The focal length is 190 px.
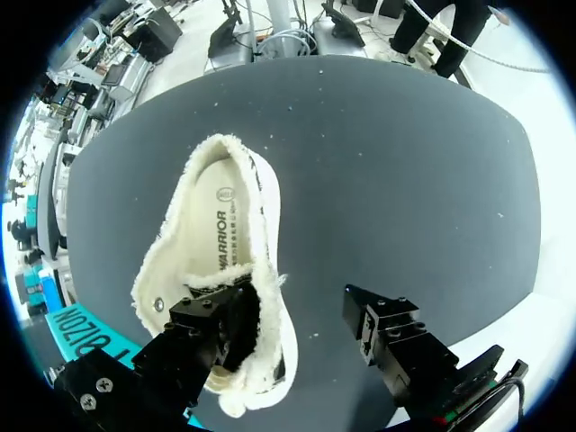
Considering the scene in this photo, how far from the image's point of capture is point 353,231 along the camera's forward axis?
16.4 centimetres

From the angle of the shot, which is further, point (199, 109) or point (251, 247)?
point (199, 109)

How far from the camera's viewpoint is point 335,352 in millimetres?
166

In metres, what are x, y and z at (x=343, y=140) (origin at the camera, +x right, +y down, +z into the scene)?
(0.048, -0.075, 0.164)

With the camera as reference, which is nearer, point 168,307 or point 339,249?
point 168,307

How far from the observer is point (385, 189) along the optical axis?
161mm

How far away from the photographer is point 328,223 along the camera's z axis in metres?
0.17

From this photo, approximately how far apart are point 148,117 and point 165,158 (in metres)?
0.10

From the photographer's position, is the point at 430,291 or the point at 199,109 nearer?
the point at 430,291

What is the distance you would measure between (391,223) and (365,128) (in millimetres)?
96

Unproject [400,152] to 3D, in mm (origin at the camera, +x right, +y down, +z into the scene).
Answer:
(106, -68, 159)

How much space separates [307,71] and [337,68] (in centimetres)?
3.6

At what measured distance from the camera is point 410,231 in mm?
158

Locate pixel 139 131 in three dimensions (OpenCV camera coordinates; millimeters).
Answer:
(-224, -131, 188)

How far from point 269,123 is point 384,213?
140 millimetres

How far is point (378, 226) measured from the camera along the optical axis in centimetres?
16.2

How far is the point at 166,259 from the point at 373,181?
0.18 metres

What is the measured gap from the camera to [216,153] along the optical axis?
131mm

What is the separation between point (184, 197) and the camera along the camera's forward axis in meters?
0.12

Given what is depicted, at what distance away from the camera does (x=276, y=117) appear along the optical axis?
169 mm

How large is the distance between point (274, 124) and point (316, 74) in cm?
8.3
